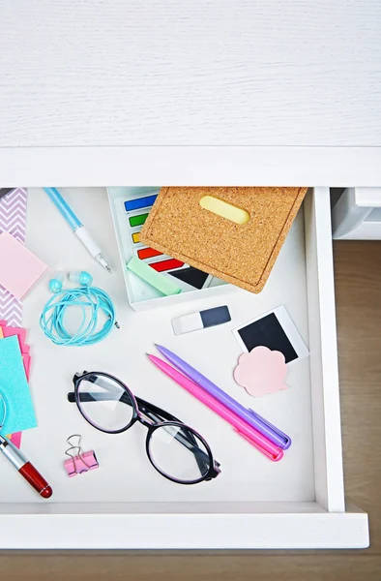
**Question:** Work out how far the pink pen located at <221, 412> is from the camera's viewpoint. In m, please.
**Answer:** 0.762 meters.

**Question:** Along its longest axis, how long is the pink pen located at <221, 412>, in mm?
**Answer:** 140 millimeters.

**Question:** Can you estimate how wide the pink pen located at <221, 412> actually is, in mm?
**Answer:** 9 millimeters.

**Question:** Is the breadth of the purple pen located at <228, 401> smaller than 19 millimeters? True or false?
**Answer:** True.

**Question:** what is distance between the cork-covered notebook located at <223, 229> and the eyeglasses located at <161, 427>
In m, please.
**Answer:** 0.170 meters.

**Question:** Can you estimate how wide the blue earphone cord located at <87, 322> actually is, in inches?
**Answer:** 2.5 inches.

